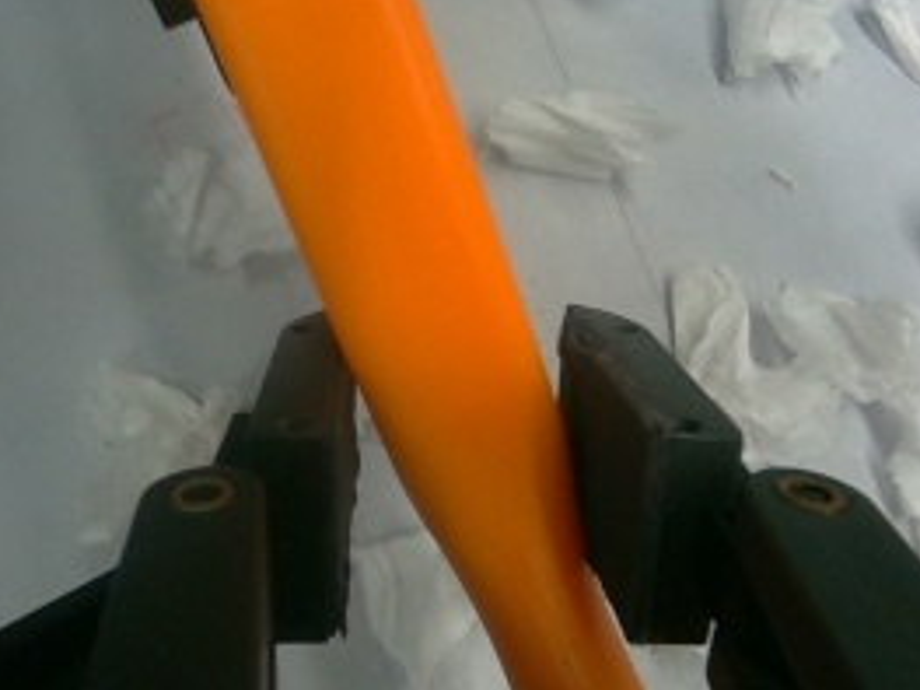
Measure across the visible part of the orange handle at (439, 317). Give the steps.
Real size ≈ 2.1 cm
Endpoints: (348, 353), (517, 287)
Size in pixels = √((517 - 348)² + (353 - 287)²) = 181 px
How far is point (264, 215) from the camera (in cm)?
20.1
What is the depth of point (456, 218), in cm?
8.2
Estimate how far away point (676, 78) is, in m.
0.218
